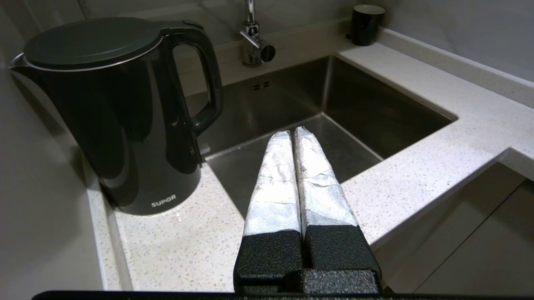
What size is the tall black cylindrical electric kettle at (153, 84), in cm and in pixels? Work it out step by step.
True size: about 18.9 cm
Opposite edges: (77, 142), (210, 42)
Apparent size = sqrt((210 - 77)^2 + (142 - 42)^2) = 166 px
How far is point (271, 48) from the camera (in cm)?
65.9
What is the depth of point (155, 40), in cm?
27.2
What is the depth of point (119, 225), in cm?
37.4
